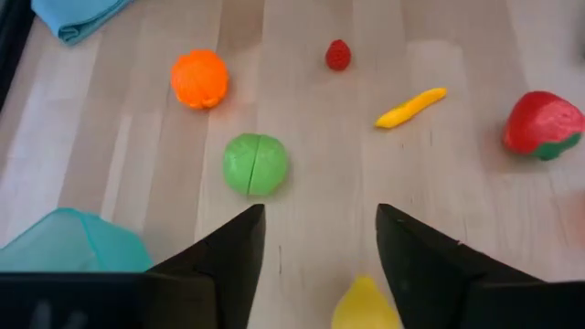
[request] In a mirror-image copy of this photo, is the lemon at <366, 306> to the left or right of the tupperware at <68, 239>?
[reply] Left.
[request] Does nudging the tupperware at <68, 239> on its left side, as the camera sees it, move it farther or closer, relative to the lemon at <366, 306>?
[reply] Closer.
